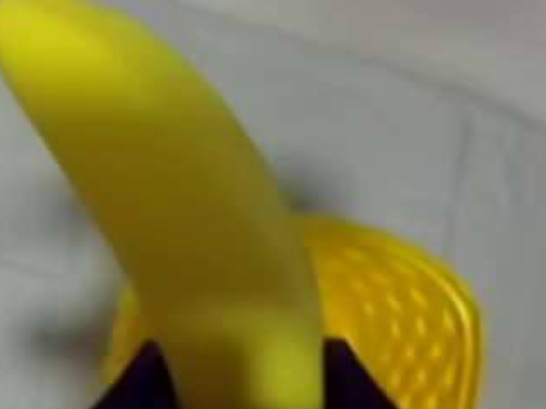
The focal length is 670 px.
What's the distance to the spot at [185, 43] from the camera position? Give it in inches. 16.9
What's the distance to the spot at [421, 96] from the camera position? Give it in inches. 18.1
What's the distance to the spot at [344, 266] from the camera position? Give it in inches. 13.6
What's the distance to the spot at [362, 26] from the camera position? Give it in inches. 16.8
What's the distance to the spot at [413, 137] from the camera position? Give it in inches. 17.7
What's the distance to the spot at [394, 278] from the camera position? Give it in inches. 13.3
